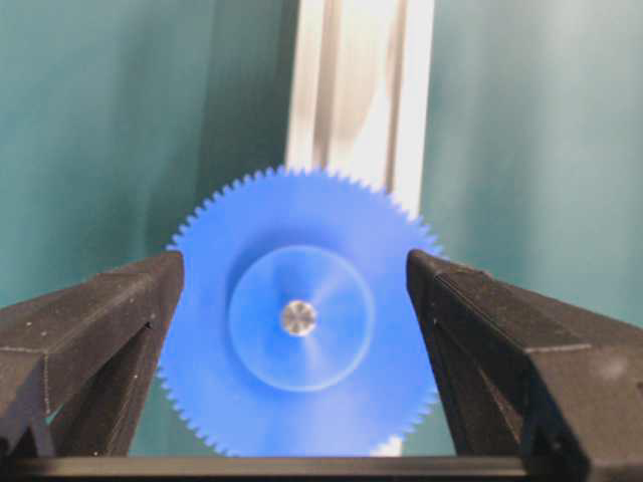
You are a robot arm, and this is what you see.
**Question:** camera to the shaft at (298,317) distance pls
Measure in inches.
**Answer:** About 8 in

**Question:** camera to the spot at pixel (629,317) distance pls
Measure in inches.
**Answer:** About 11 in

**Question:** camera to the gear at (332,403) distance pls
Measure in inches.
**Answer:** About 9 in

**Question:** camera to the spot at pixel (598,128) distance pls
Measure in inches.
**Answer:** About 12 in

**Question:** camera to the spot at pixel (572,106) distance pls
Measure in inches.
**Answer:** About 12 in

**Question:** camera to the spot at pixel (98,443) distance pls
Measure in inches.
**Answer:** About 5 in

